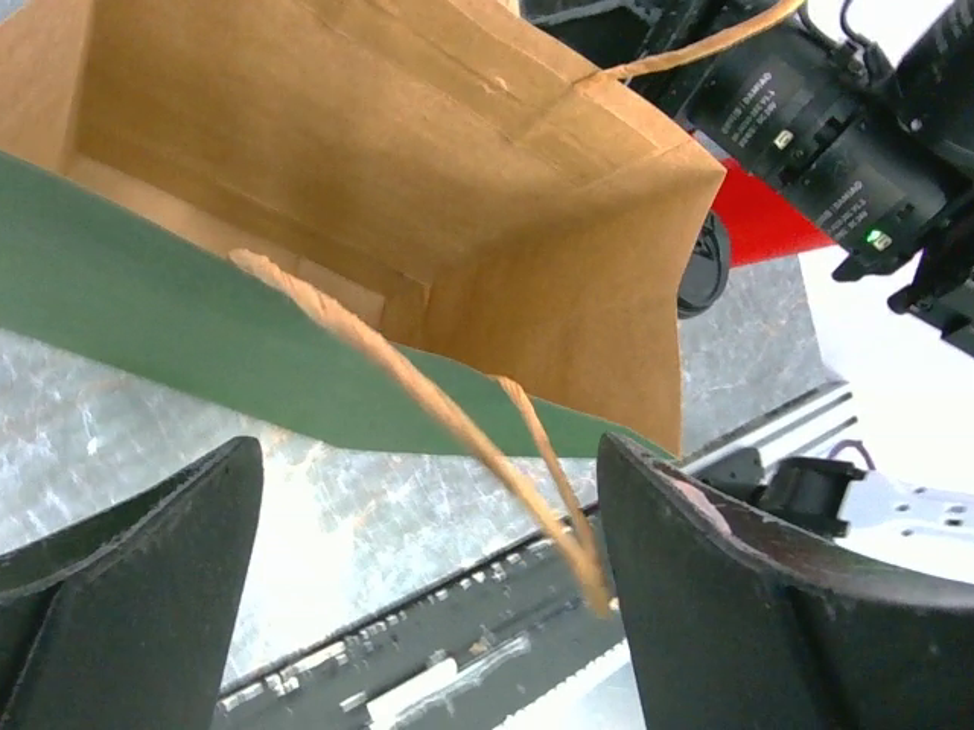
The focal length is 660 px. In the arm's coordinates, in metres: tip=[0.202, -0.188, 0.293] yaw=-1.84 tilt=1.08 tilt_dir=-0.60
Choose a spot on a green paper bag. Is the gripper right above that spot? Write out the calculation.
Green paper bag: at (364, 137)
Going straight down, the gripper lands at: (185, 443)
Error right in the image ≈ 0.035 m
Error up in the image ≈ 0.128 m
Image right, in the arm's axes = (cos(yaw), sin(yaw)) = (cos(-1.84), sin(-1.84)) = (-0.266, -0.964)
Image up, in the arm's axes = (-sin(yaw), cos(yaw)) = (0.964, -0.266)
Move = error right × image right + error up × image up = 0.035 × (-0.266, -0.964) + 0.128 × (0.964, -0.266) = (0.114, -0.068) m
Goal = tip + move = (0.202, -0.188) + (0.114, -0.068) = (0.316, -0.256) m
Distance to move = √(0.114² + (-0.068)²) = 0.133 m
Lined up (within 0.02 m)? 0.133 ≥ 0.02, so no
